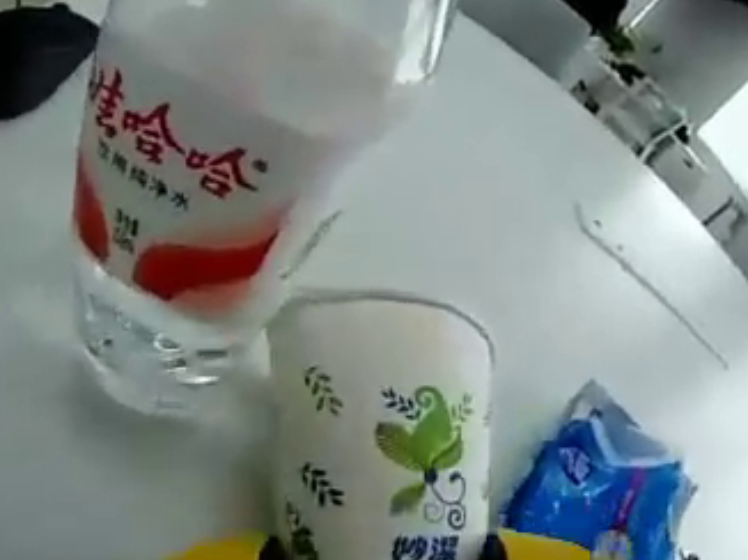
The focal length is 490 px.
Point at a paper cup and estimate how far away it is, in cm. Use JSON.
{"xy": [382, 375], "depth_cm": 9.5}
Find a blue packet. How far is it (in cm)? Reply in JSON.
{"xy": [606, 490], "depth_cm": 18.7}
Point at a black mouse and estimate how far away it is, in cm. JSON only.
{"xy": [19, 53], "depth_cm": 13.7}
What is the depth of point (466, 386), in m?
0.101
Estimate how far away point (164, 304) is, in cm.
8.8
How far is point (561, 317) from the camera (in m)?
0.298
